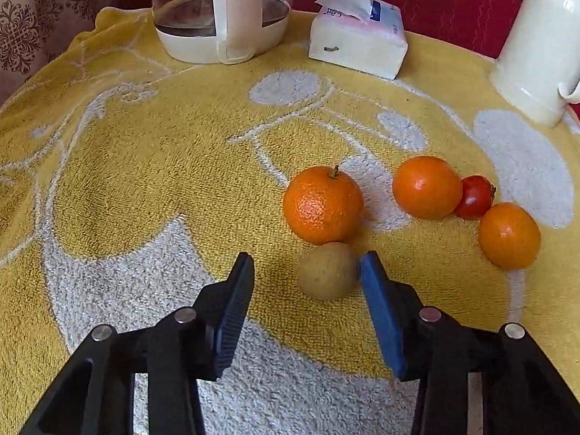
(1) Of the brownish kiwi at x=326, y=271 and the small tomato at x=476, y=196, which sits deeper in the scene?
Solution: small tomato
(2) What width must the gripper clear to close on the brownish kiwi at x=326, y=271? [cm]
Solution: 2.7
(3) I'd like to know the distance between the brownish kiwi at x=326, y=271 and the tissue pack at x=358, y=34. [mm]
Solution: 220
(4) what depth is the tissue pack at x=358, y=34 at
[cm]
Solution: 24.5
